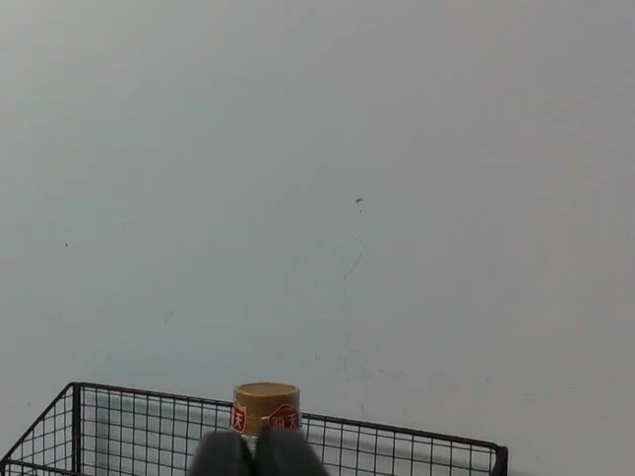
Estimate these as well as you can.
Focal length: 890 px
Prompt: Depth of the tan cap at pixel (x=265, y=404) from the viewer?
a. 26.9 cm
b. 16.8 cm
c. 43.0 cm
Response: c

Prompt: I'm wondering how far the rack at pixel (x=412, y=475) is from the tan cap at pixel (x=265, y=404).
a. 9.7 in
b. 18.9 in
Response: a

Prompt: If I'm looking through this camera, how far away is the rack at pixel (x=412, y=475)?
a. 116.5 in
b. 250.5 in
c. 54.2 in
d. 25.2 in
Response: d

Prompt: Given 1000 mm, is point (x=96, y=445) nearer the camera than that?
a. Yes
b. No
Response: a

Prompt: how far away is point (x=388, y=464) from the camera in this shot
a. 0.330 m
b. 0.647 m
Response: b

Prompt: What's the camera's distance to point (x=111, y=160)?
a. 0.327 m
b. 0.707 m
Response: b

